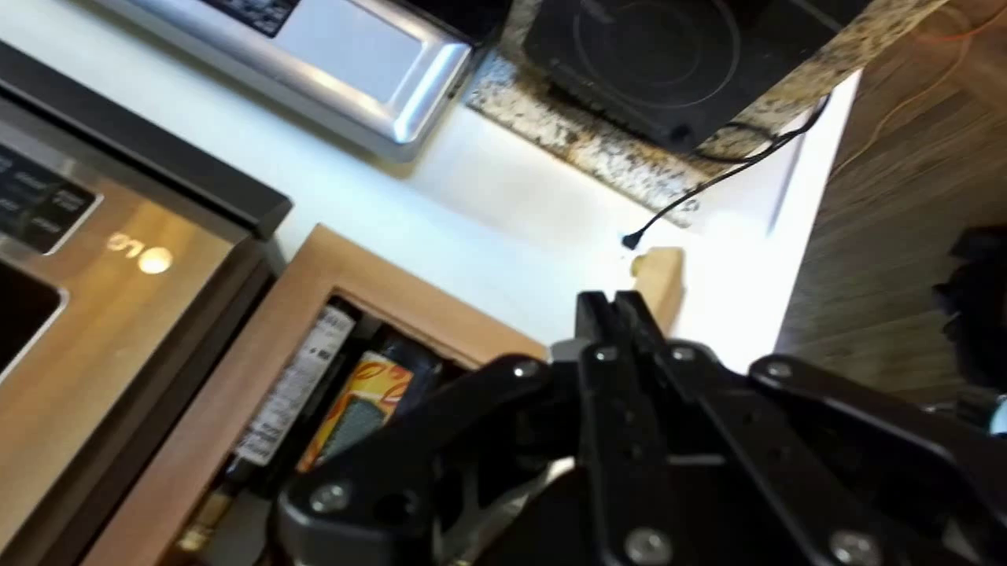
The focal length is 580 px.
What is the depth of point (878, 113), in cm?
184.0
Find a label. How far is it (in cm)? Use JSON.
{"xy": [267, 429], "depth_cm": 48.7}
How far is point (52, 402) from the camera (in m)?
0.34
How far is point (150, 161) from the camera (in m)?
0.40
